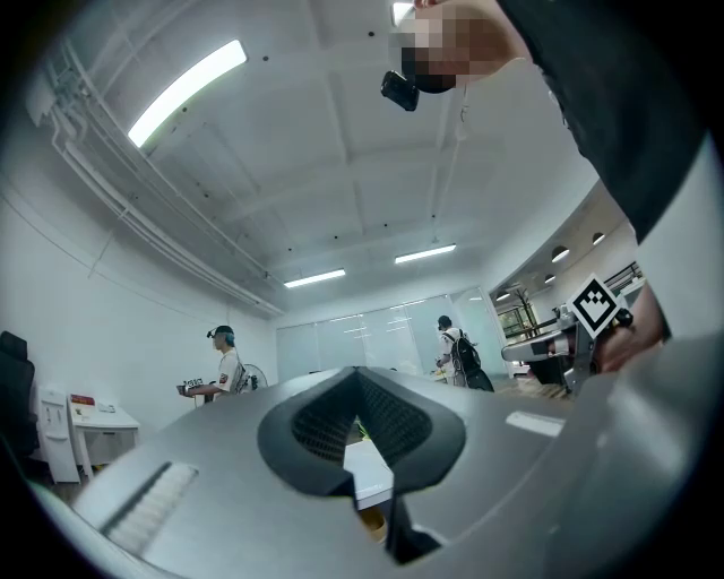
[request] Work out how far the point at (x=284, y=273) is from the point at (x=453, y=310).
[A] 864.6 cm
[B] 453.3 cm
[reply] B
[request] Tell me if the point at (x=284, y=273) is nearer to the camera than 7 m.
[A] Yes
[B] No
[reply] A
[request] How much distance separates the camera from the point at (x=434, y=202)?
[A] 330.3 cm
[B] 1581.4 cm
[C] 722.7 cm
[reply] A
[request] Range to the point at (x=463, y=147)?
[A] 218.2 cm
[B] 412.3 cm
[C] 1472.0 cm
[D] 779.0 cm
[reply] A
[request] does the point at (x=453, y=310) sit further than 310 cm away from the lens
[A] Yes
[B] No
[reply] A
